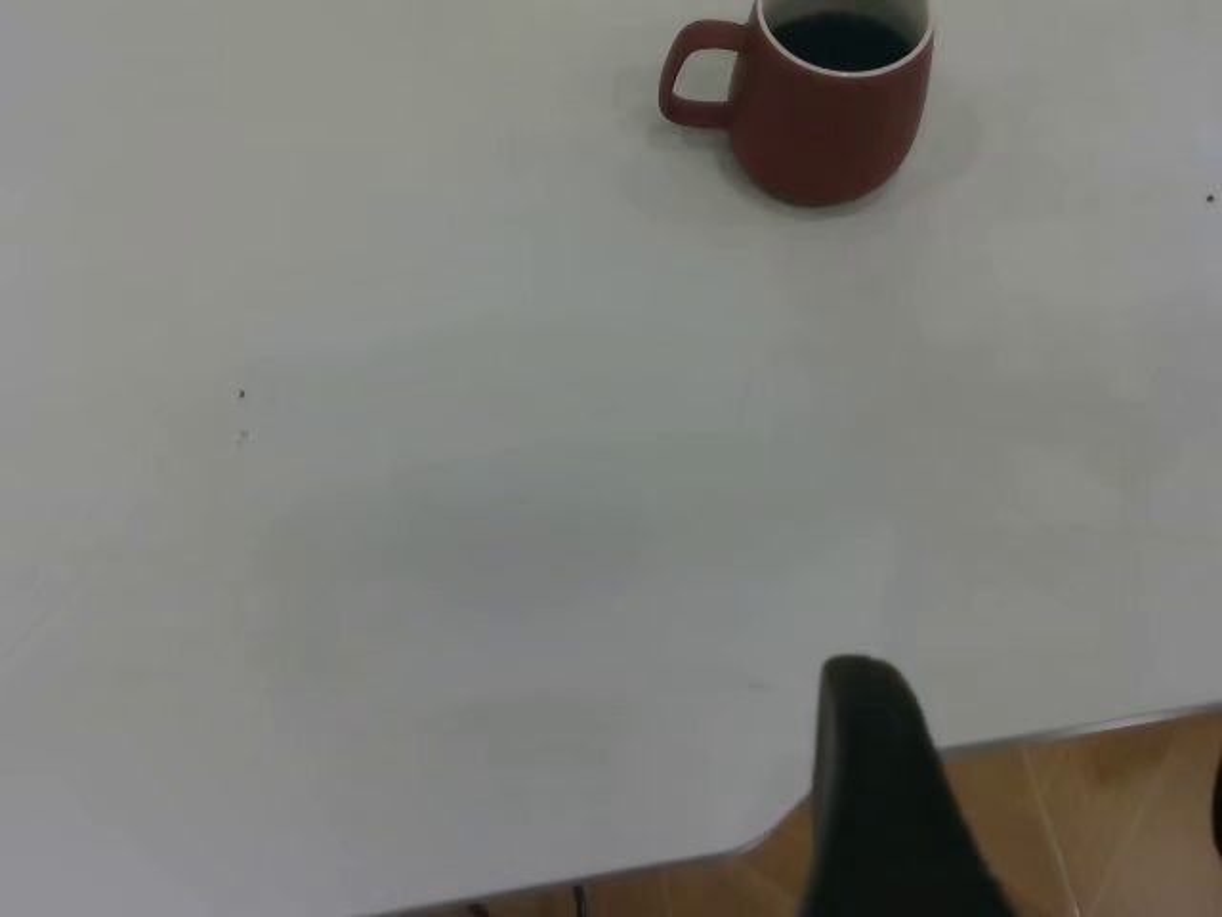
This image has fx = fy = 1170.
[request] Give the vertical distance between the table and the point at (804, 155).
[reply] Its height is 3.7cm.
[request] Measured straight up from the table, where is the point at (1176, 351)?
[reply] It's 0.0cm up.
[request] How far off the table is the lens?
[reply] The camera is at 46.9cm.
